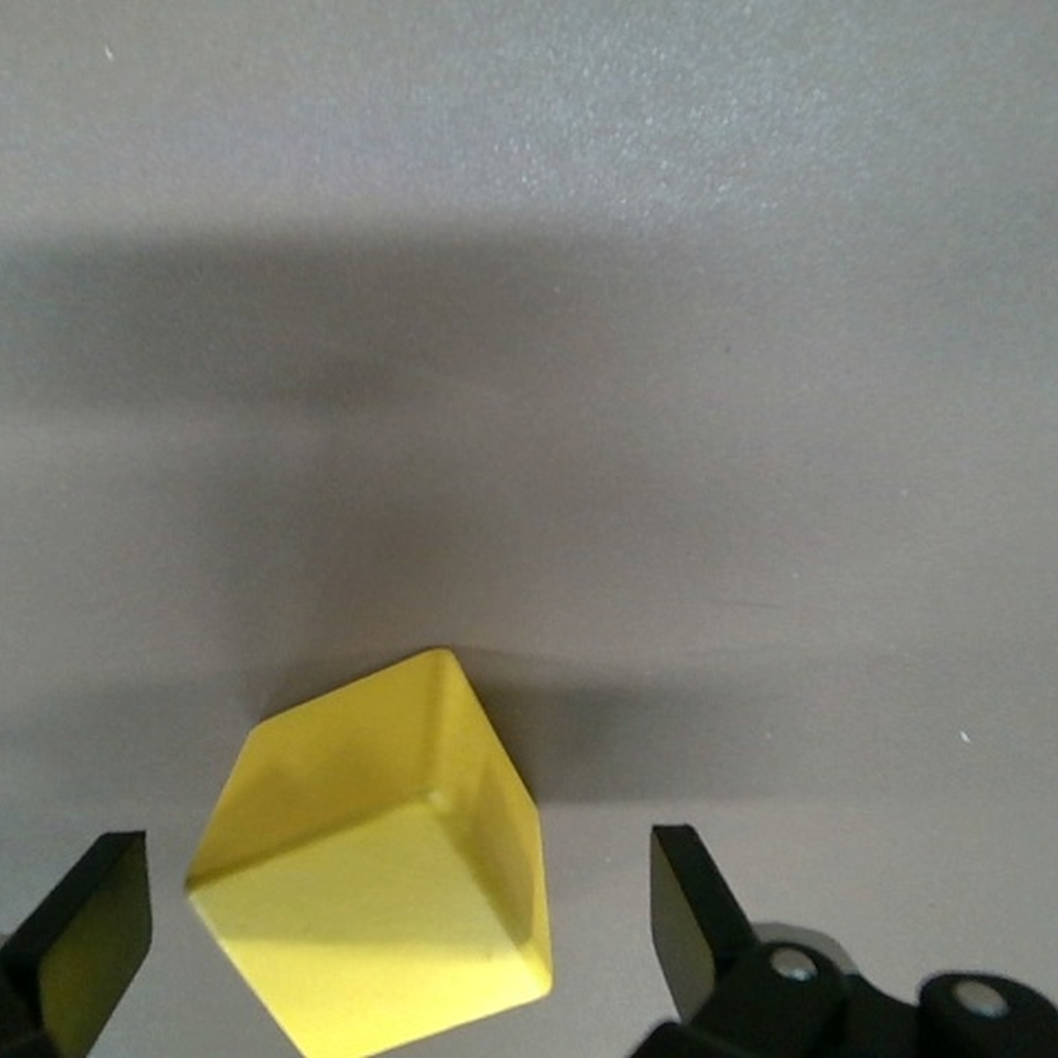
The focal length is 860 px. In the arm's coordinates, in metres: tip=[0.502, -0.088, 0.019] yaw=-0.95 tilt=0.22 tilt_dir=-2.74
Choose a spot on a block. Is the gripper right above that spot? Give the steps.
Block: pixel (366, 880)
Where the gripper would land: (401, 842)
Error right in the picture ≈ -0.002 m
Error up in the picture ≈ 0.014 m (measured in the arm's xy plane; from this camera angle, the point appears below the landing spot)
Picture right, in the arm's axes = (cos(yaw), sin(yaw)) = (cos(-0.95), sin(-0.95)) = (0.582, -0.813)
Picture up, in the arm's axes = (-sin(yaw), cos(yaw)) = (0.813, 0.582)
Move = error right * picture right + error up * picture up = -0.002 * (0.582, -0.813) + 0.014 * (0.813, 0.582) = (0.010, 0.010) m
Goal = tip + move = (0.502, -0.088) + (0.010, 0.010) = (0.512, -0.078) m
Distance to move = sqrt(0.010^2 + 0.010^2) = 0.014 m
Lined up (within 0.02 m)? 0.014 < 0.02, so yes
